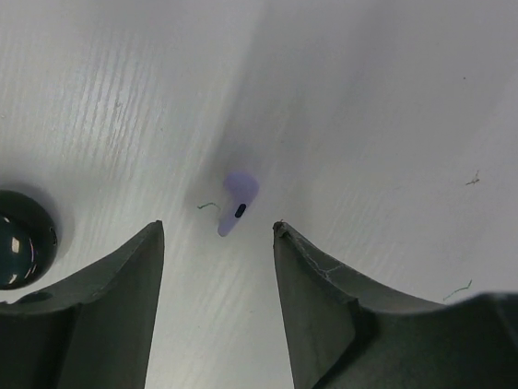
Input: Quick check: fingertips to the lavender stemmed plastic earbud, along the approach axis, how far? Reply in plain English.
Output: Only counting the approach direction, the lavender stemmed plastic earbud is forward of the fingertip plane by 2.4 centimetres.
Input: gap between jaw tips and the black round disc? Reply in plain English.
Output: From the end effector fingertips to the black round disc it is 9.9 centimetres.
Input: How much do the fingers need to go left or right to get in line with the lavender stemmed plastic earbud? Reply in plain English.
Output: To line the gripper up with the lavender stemmed plastic earbud, it needs to move 1.1 centimetres to the right.
